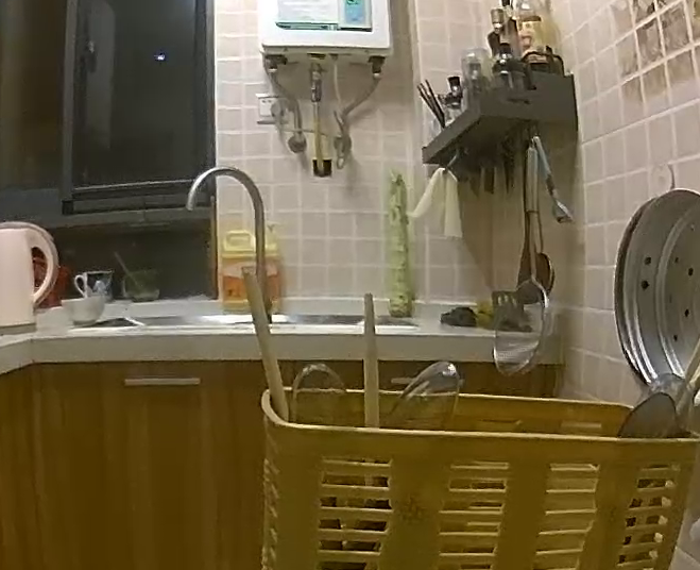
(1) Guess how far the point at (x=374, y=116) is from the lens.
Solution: 1.826 meters
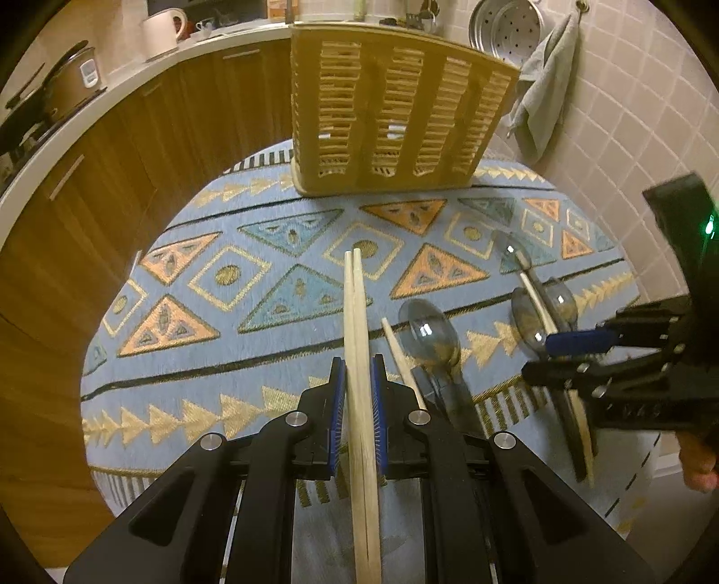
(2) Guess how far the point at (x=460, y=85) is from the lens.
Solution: 0.156 meters
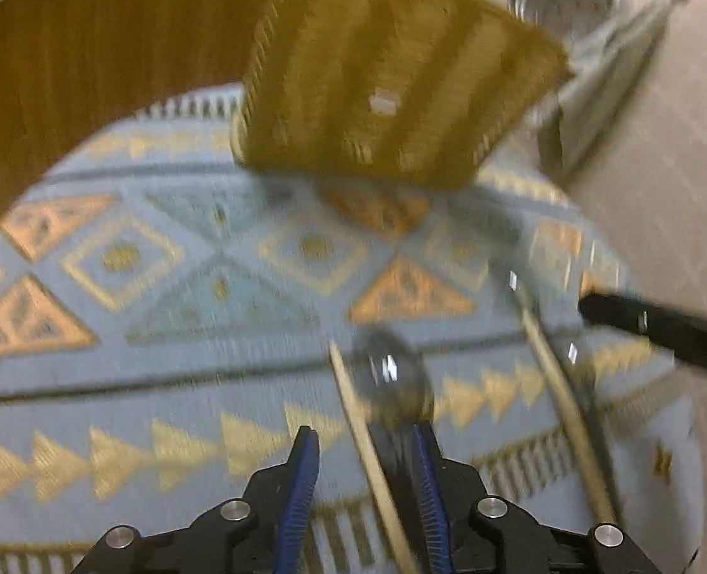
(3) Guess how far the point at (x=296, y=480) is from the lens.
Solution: 0.087 meters
